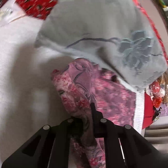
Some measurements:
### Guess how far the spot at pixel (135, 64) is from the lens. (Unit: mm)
I'd say 239 millimeters.

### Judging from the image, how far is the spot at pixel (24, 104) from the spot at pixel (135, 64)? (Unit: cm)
Somewhere around 35.3 centimeters.

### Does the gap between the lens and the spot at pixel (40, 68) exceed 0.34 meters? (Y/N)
N

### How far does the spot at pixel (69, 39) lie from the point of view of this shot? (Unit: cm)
16.8 centimeters or so.

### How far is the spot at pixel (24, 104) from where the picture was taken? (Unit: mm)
Around 134 millimeters.

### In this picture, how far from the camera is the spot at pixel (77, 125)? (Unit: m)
Close to 0.082 meters.

